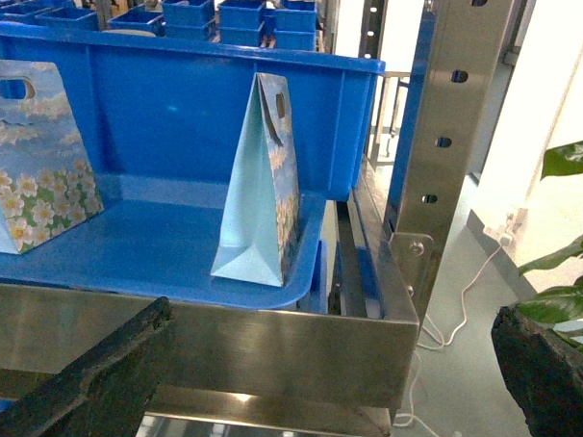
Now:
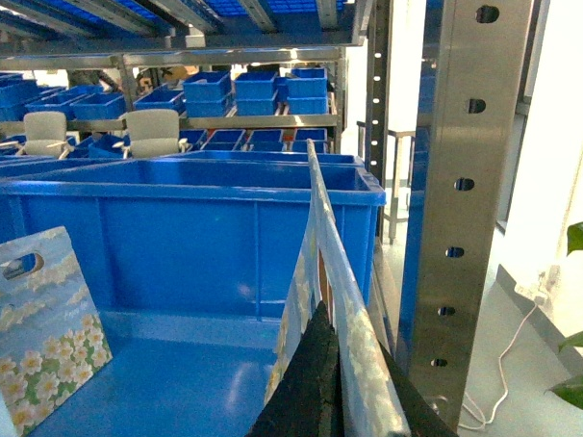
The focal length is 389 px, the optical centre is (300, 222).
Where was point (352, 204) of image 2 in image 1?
[352, 69]
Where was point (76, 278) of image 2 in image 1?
[68, 121]
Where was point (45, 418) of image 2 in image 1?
[42, 242]
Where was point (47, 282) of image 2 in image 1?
[39, 113]
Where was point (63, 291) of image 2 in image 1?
[56, 128]
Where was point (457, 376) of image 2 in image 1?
[439, 212]
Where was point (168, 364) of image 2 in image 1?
[160, 218]
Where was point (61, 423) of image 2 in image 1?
[57, 247]
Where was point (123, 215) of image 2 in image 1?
[115, 68]
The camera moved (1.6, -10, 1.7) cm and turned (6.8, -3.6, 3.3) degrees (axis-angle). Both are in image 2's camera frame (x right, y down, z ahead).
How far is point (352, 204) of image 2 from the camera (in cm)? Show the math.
In image 1: (352, 69)
Lens distortion: small
Without the rotation = (352, 69) rotated by (-6.8, 3.6, -3.3) degrees = (367, 116)
Shift in y = 116 - 204 = -88 px
Pixels from centre = 116 - 222 = -106 px
Depth = (focal length * move down - pixels from centre * move ahead) / shift = (389 * (-10) - (-106) * 1.7) / (-88) = (-3890 - (-180.2)) / (-88) = -3709.8 / (-88) = 42.2 cm
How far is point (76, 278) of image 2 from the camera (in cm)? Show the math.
In image 1: (68, 121)
Lens distortion: small
Without the rotation = (68, 121) rotated by (-6.8, 3.6, -3.3) degrees = (101, 184)
Shift in y = 184 - 278 = -94 px
Pixels from centre = 184 - 222 = -38 px
Depth = (focal length * move down - pixels from centre * move ahead) / shift = (389 * (-10) - (-38) * 1.7) / (-94) = (-3890 - (-64.6)) / (-94) = -3825.4 / (-94) = 40.7 cm
